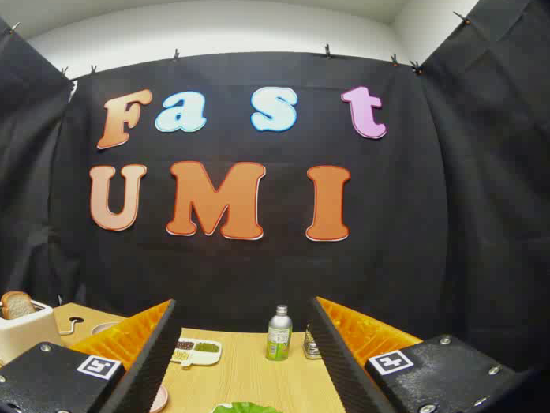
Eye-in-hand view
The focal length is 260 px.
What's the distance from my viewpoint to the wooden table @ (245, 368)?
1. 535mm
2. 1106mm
1
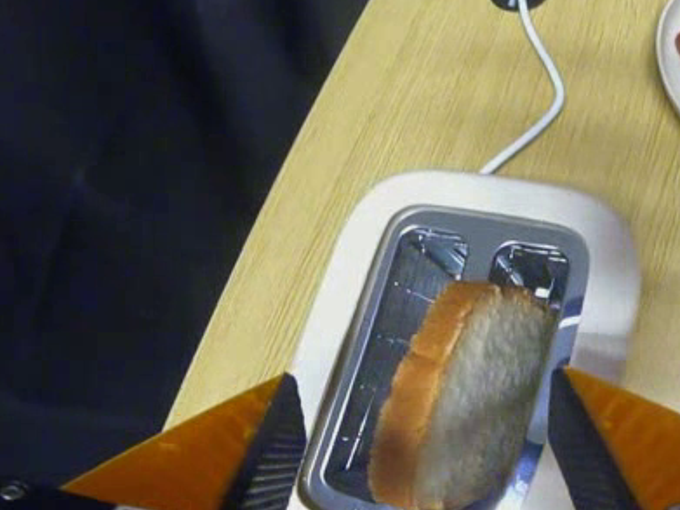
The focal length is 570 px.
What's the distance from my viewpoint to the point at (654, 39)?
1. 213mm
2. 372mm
2
